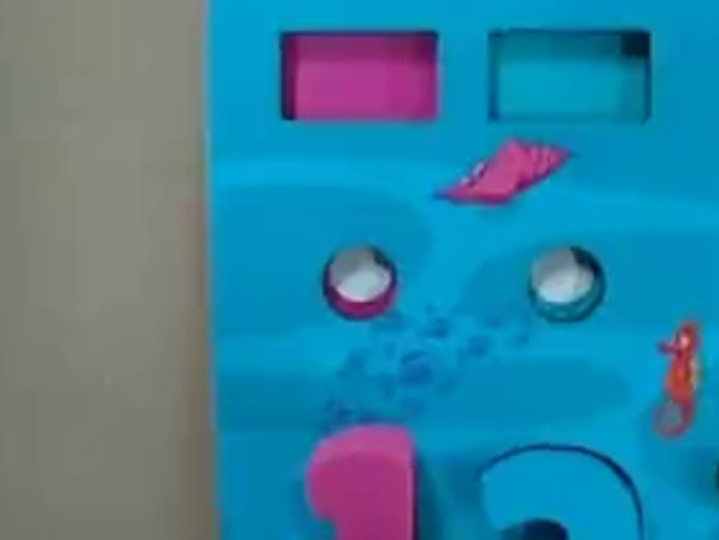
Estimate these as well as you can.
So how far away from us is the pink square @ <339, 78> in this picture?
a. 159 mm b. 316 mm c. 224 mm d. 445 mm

a

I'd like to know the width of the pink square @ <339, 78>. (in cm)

1.3 cm

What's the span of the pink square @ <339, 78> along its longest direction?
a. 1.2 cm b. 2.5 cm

b

